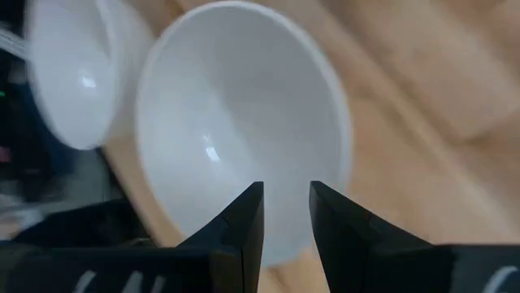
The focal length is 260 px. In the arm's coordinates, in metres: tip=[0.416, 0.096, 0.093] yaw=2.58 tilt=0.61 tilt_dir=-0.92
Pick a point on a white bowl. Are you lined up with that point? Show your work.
White bowl: at (242, 112)
Where the gripper would land if lowered vertically: (354, 154)
Offset right in the image ~ -0.093 m
Offset up in the image ~ 0.029 m
Image right, in the arm's axes = (cos(yaw), sin(yaw)) = (cos(2.58), sin(2.58)) = (-0.846, 0.533)
Image up, in the arm's axes = (-sin(yaw), cos(yaw)) = (-0.533, -0.846)
Move = offset right * image right + offset up * image up = -0.093 * (-0.846, 0.533) + 0.029 * (-0.533, -0.846) = (0.063, -0.074) m
Target = tip + move = (0.416, 0.096) + (0.063, -0.074) = (0.479, 0.022) m
Length of the move = sqrt(0.063**2 + (-0.074)**2) = 0.097 m
Lined up (within 0.02 m)? 0.097 >= 0.02, so no
